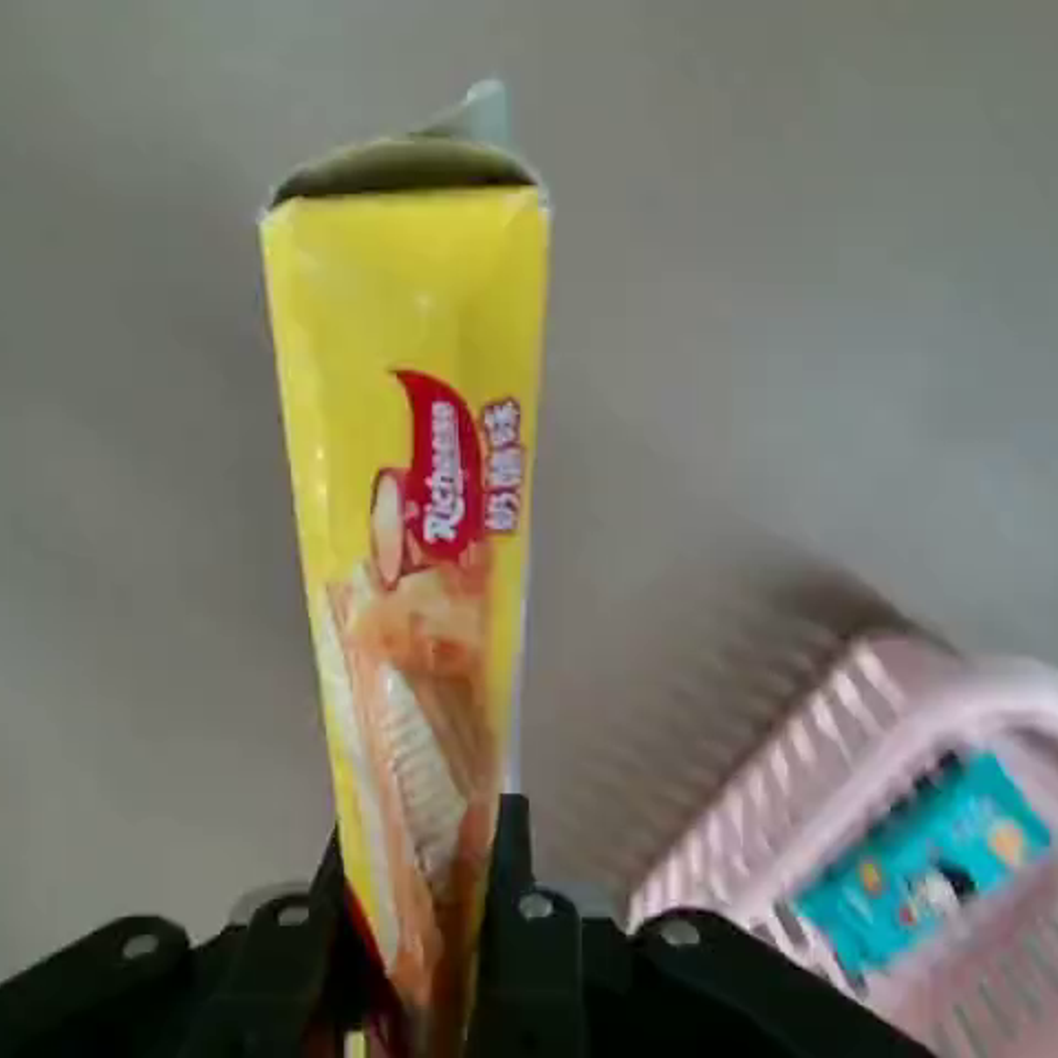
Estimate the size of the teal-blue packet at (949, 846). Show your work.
True size ≈ 12.2 cm
Endpoints: (830, 938), (1021, 792)
Size in pixels = √((1021 − 830)² + (938 − 792)²) = 240 px
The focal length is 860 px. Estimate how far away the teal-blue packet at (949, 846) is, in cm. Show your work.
Distance = focal length × true size ÷ size in pixels = 860 × 12.2 ÷ 240 = 43.7 cm
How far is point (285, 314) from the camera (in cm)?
9.8
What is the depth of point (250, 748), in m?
0.521
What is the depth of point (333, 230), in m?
0.096
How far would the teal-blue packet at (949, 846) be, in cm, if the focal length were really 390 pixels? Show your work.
Distance = focal length × true size ÷ size in pixels = 390 × 12.2 ÷ 240 = 19.8 cm
